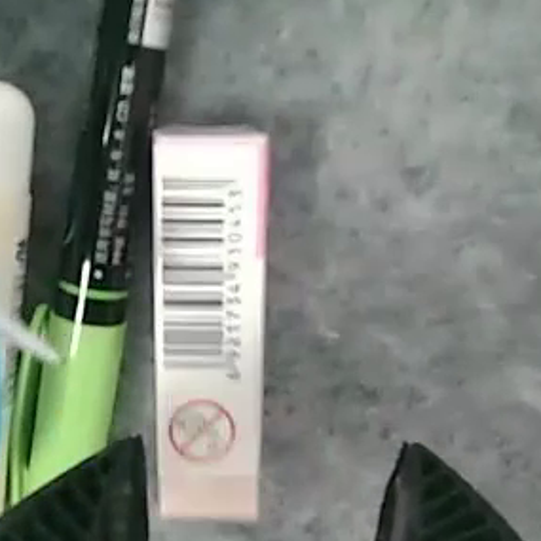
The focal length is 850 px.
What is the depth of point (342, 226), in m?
0.14
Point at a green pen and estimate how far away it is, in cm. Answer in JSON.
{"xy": [93, 259], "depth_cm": 12.5}
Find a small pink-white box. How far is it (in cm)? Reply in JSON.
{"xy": [207, 325], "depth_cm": 12.6}
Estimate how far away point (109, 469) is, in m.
0.12
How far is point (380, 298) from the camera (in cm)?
13.9
